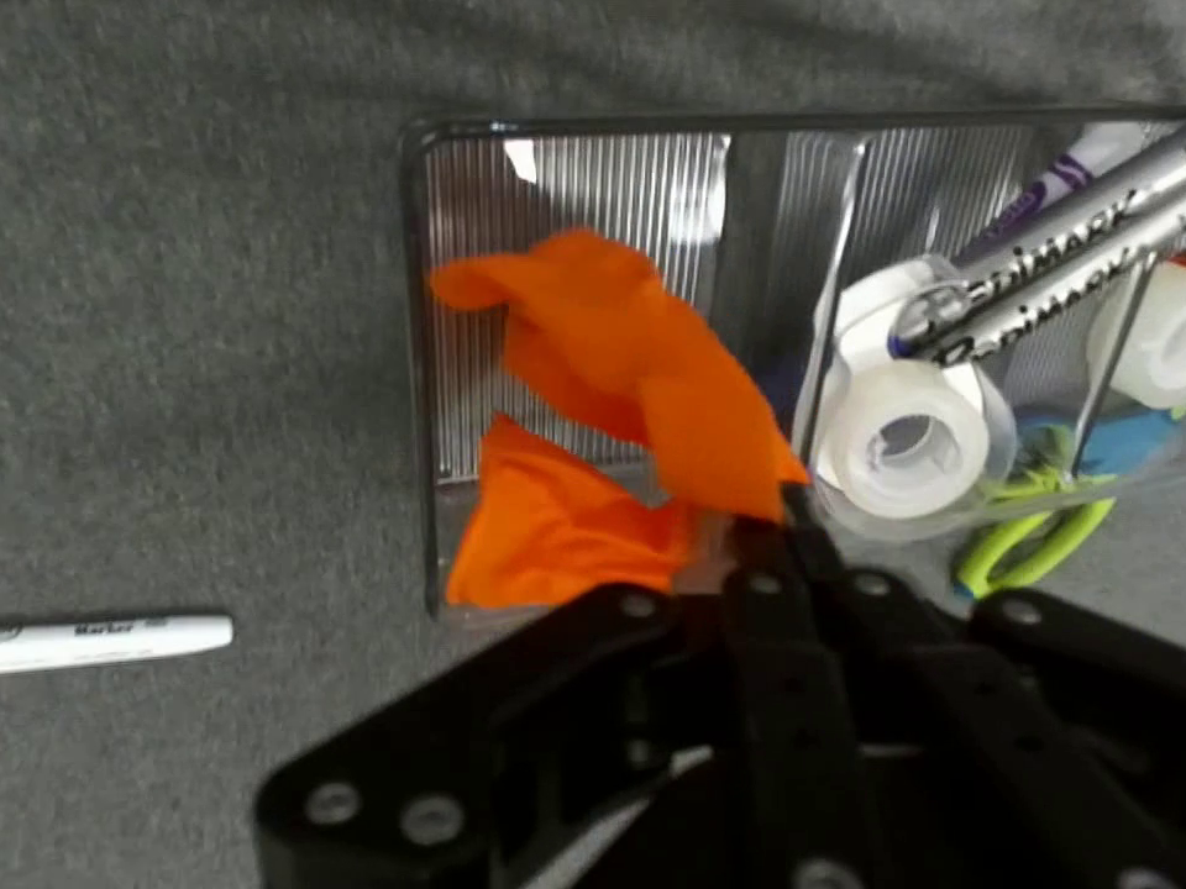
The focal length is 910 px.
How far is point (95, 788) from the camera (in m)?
0.296
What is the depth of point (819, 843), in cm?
7.2
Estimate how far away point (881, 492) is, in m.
0.270
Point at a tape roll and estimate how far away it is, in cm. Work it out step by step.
Pixel: (901, 479)
Endpoints: (851, 501), (952, 386)
Apparent span = sqrt((952 - 851)**2 + (501 - 386)**2) = 153 px
Physical span ~ 4.4 cm
Depth = focal length * physical span / apparent span = 910 * 4.4 / 153 = 26.2 cm
